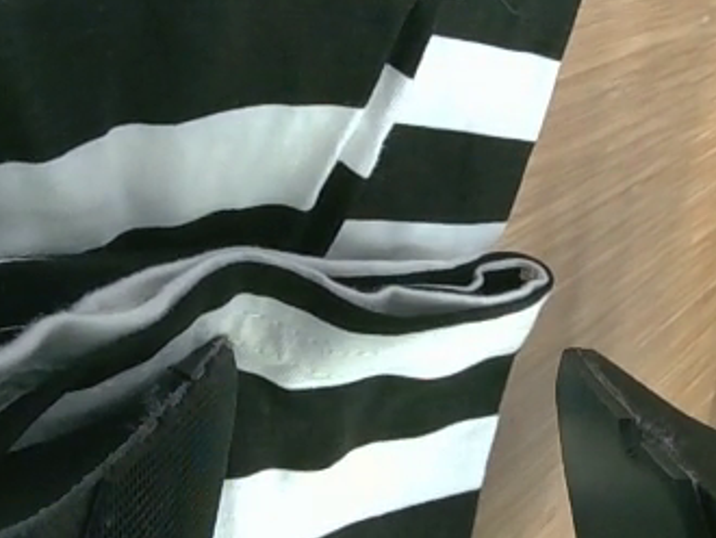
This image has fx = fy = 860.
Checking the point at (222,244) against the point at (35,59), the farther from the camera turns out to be the point at (222,244).
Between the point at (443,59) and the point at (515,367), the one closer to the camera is the point at (443,59).
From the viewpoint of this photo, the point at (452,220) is 18.3cm away.
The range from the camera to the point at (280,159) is 14.7cm.
